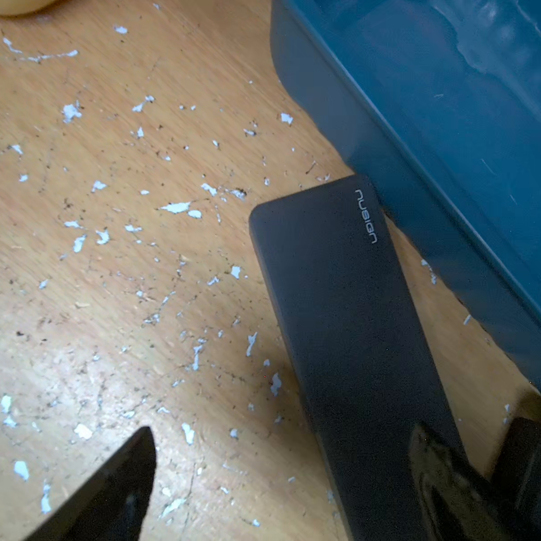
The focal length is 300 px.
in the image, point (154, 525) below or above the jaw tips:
below
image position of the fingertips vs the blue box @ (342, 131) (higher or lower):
lower
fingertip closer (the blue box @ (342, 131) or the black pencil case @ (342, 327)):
black pencil case
